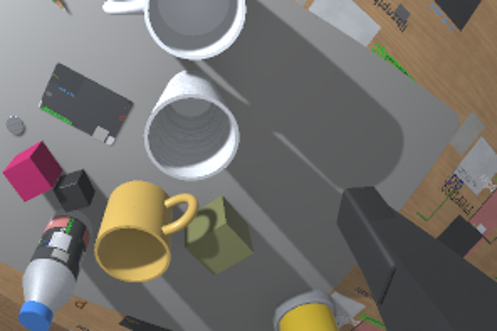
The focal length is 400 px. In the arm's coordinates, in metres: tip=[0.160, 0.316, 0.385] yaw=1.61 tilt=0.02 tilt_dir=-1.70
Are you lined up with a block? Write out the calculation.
Block: pixel (74, 190)
Going straight down, the gripper lands at: (176, 27)
Error right in the picture ≈ -0.105 m
Error up in the picture ≈ -0.158 m
Picture right, in the arm's axes = (cos(yaw), sin(yaw)) = (cos(1.61), sin(1.61)) = (-0.039, 0.999)
Picture up, in the arm's axes = (-sin(yaw), cos(yaw)) = (-0.999, -0.039)
Move = error right × picture right + error up × picture up = -0.105 × (-0.039, 0.999) + (-0.158) × (-0.999, -0.039) = (0.162, -0.099) m
New position = tip + move = (0.160, 0.316) + (0.162, -0.099) = (0.322, 0.217) m
Length of the move = √(0.162² + (-0.099)²) = 0.190 m
Lined up (within 0.02 m)? 0.190 ≥ 0.02, so no
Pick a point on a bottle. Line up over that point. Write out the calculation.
Bottle: pixel (54, 269)
Going straight down, the gripper lands at: (176, 27)
Error right in the picture ≈ -0.115 m
Error up in the picture ≈ -0.204 m
Picture right, in the arm's axes = (cos(yaw), sin(yaw)) = (cos(1.61), sin(1.61)) = (-0.039, 0.999)
Picture up, in the arm's axes = (-sin(yaw), cos(yaw)) = (-0.999, -0.039)
Move = error right × picture right + error up × picture up = -0.115 × (-0.039, 0.999) + (-0.204) × (-0.999, -0.039) = (0.208, -0.107) m
New position = tip + move = (0.160, 0.316) + (0.208, -0.107) = (0.368, 0.209) m
Length of the move = √(0.208² + (-0.107)²) = 0.234 m
Lined up before the move (within 0.02 m)? 0.234 ≥ 0.02, so no
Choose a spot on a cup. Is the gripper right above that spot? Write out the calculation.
Cup: pixel (192, 128)
Going straight down, the gripper lands at: (176, 27)
Error right in the picture ≈ 0.014 m
Error up in the picture ≈ -0.090 m
Picture right, in the arm's axes = (cos(yaw), sin(yaw)) = (cos(1.61), sin(1.61)) = (-0.039, 0.999)
Picture up, in the arm's axes = (-sin(yaw), cos(yaw)) = (-0.999, -0.039)
Move = error right × picture right + error up × picture up = 0.014 × (-0.039, 0.999) + (-0.090) × (-0.999, -0.039) = (0.089, 0.017) m
New position = tip + move = (0.160, 0.316) + (0.089, 0.017) = (0.249, 0.333) m
Length of the move = √(0.089² + 0.017²) = 0.091 m
Lined up (within 0.02 m)? 0.091 ≥ 0.02, so no
